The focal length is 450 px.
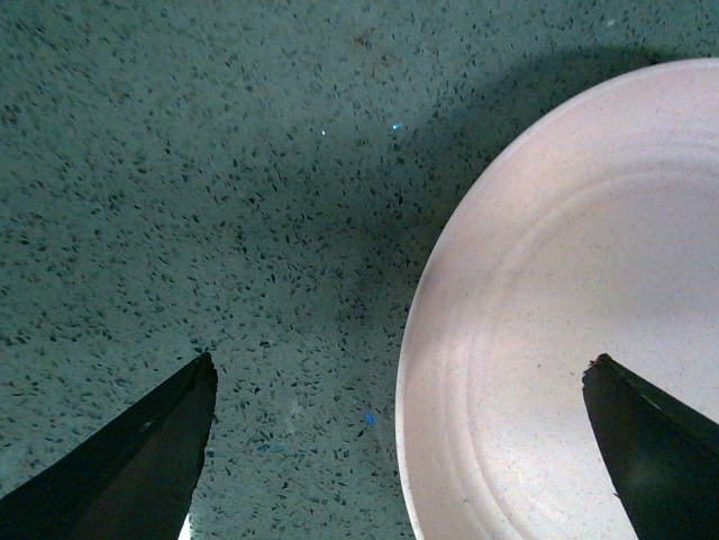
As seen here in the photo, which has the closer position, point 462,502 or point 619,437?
point 619,437

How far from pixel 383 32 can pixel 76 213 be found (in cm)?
12.6

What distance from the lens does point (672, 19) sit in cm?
17.3

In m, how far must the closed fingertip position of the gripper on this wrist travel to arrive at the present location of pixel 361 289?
0.060

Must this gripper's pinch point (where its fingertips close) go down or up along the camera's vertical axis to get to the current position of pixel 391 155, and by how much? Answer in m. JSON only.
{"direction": "up", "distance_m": 0.065}

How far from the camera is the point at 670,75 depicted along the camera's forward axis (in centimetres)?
13.9

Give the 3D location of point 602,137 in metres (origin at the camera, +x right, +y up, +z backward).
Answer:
(0.082, 0.047, -0.150)

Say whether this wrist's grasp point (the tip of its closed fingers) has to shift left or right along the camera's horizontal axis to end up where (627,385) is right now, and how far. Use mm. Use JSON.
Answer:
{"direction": "right", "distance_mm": 44}

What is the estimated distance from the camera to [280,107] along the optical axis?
0.159 m

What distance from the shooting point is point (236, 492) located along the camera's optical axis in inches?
6.07

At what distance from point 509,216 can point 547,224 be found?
0.058 feet

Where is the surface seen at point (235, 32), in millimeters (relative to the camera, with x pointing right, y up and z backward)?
(-44, 87, -158)

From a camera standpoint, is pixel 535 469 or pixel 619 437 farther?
pixel 535 469

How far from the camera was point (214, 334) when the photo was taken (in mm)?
155

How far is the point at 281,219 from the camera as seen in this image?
158mm

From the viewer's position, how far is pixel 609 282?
0.536 ft

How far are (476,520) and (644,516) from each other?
0.081 metres

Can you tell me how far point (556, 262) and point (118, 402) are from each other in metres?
0.162

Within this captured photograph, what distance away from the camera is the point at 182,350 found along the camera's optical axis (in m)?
0.154

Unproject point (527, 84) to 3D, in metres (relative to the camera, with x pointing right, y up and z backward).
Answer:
(0.063, 0.072, -0.167)

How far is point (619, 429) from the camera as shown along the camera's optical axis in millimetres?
89

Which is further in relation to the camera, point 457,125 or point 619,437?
point 457,125

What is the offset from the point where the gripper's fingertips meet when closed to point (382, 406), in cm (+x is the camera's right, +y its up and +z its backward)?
(-0.1, -2.5, -5.7)

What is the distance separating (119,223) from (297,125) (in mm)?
70

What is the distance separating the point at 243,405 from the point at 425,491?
0.066 meters
